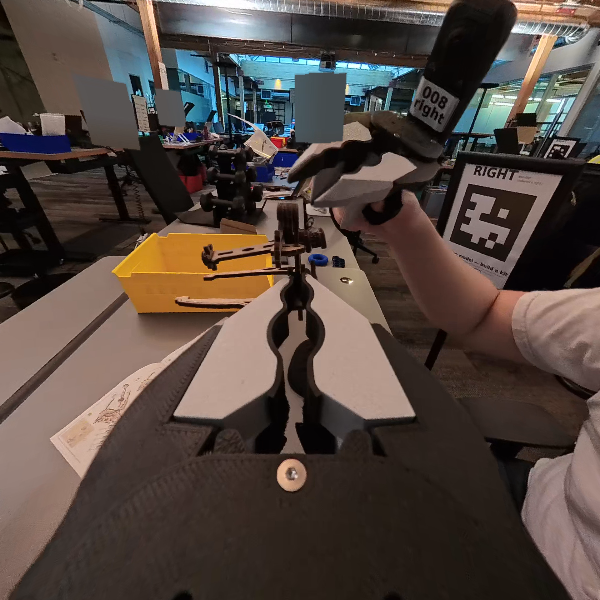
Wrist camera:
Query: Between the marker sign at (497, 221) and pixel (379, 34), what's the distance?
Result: 625.4 centimeters.
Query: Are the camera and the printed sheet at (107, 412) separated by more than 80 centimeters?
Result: No.
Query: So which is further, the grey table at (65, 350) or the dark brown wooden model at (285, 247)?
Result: The grey table.
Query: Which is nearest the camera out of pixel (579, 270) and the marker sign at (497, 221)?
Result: The marker sign at (497, 221).
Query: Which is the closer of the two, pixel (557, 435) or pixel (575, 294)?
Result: Pixel (575, 294).
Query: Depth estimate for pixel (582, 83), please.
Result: 464.9 centimeters.
